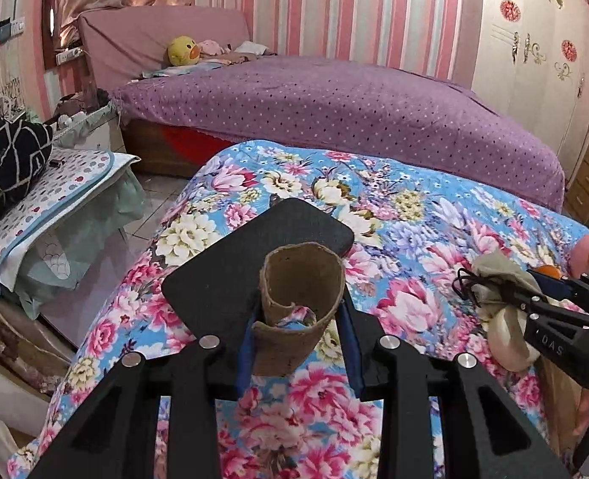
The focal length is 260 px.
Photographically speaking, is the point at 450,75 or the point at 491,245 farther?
the point at 450,75

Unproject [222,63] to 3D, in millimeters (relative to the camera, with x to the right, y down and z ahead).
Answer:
(-483, -1163, 1417)

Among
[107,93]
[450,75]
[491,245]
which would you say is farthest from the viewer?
[450,75]

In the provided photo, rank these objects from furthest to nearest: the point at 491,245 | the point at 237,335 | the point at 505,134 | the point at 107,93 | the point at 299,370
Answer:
the point at 107,93 → the point at 505,134 → the point at 491,245 → the point at 299,370 → the point at 237,335

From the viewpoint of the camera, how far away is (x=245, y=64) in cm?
130.8

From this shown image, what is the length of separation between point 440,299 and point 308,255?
14.5cm

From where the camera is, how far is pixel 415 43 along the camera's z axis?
184.4cm

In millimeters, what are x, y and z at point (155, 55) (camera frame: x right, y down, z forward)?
(-877, -1139, 1168)

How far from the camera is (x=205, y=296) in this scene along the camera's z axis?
173mm

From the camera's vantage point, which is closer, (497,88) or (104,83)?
(104,83)

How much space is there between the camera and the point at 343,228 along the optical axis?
0.229 metres

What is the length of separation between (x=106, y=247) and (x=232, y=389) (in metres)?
0.673

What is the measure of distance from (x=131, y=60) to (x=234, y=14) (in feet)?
5.088

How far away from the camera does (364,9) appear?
68.83 inches

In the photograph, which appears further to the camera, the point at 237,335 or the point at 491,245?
the point at 491,245

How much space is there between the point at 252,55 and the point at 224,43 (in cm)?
35.4

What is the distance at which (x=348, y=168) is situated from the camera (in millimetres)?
317

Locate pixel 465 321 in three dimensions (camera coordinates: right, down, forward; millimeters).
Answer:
(141, 69, 177)

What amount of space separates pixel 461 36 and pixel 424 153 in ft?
7.210

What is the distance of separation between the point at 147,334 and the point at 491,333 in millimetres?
265

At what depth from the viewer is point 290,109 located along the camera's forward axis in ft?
2.640

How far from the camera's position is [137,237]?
85.0 centimetres

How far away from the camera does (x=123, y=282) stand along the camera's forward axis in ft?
0.634
